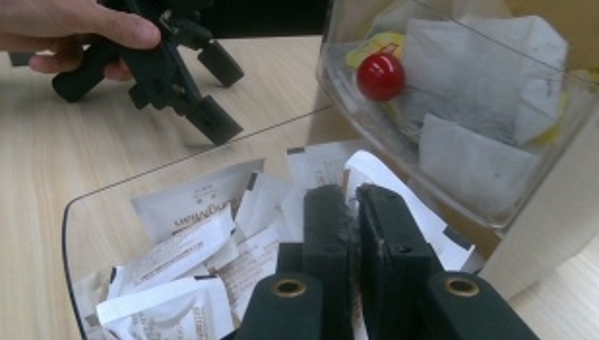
1. Is the point at x=514, y=306 in front of the point at x=388, y=144, as seen from the camera?
Options: No | Yes
No
2. Is the point at x=365, y=107 in front of the point at x=220, y=193, as seen from the camera?
Options: No | Yes
Yes
3. Is the point at x=334, y=90 in front of the point at x=539, y=329, as seen from the camera?
Options: No | Yes
Yes
4. Could you work out the distance between the point at x=220, y=193 and the point at x=388, y=144?
Options: 93 millimeters | 174 millimeters
93 millimeters
5. How far away from the viewer does the point at x=433, y=26 sit?
Options: 142 millimeters | 206 millimeters
142 millimeters
6. Distance from the point at x=514, y=306 to the point at x=334, y=90?
Options: 84 millimeters | 178 millimeters
178 millimeters
